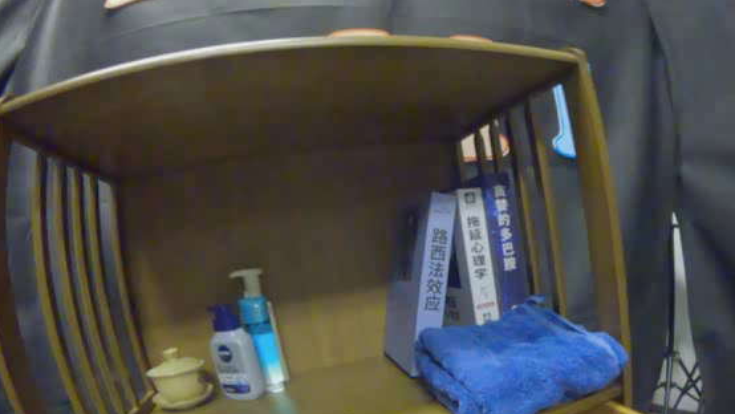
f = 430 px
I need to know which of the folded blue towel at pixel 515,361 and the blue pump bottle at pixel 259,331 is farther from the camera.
That would be the blue pump bottle.
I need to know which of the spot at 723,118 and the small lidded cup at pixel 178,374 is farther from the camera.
That would be the spot at 723,118.
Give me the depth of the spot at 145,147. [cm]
The camera is 50.5 centimeters from the spot at 145,147.
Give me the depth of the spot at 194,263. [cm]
Estimated at 60.4 centimeters.
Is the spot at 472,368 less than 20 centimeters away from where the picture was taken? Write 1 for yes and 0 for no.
0
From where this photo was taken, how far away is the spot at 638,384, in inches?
It's 36.6 inches away.
